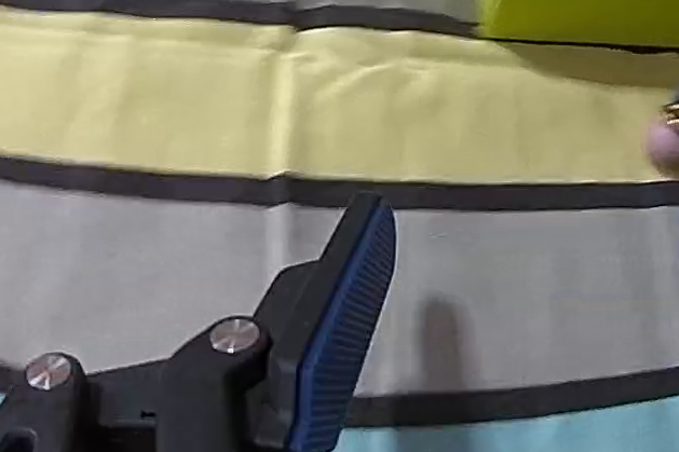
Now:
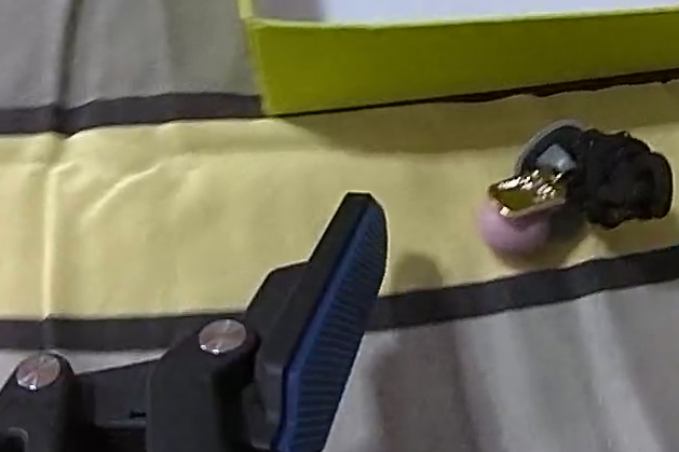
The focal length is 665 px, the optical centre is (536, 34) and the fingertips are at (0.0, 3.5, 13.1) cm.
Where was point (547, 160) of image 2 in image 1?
out of view
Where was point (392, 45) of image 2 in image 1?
out of view
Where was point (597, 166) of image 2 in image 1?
out of view
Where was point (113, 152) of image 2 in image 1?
[348, 48]
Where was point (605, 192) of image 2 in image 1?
out of view
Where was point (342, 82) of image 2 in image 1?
[551, 19]
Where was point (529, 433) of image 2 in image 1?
[674, 301]
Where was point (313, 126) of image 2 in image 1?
[519, 51]
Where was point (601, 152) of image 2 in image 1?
out of view
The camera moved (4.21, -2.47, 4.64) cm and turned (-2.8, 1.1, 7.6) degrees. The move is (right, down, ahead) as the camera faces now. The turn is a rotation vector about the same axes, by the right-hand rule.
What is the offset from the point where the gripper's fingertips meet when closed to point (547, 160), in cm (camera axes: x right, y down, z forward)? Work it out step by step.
In image 1: out of view, so can't triangulate
Depth ≈ 13.8 cm
Right of the camera = (x − centre x) × depth ÷ focal length = (547 − 536) × 13.8 ÷ 665 = 0.2 cm
Down from the camera = (y − centre y) × depth ÷ focal length = (160 − 34) × 13.8 ÷ 665 = 2.6 cm
Offset = (right, down, depth) − fingertips = (0.2, 2.6, 13.8) − (0.0, 3.5, 13.1) = (0.2, -0.9, 0.7) cm
Between the fingers? maybe
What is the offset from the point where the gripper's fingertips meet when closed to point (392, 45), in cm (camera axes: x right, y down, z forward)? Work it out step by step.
In image 1: out of view, so can't triangulate
Depth ≈ 13.1 cm
Right of the camera = (x − centre x) × depth ÷ focal length = (392 − 536) × 13.1 ÷ 665 = -2.8 cm
Down from the camera = (y − centre y) × depth ÷ focal length = (45 − 34) × 13.1 ÷ 665 = 0.2 cm
Offset = (right, down, depth) − fingertips = (-2.8, 0.2, 13.1) − (0.0, 3.5, 13.1) = (-2.8, -3.3, 0.0) cm
Between the fingers? no
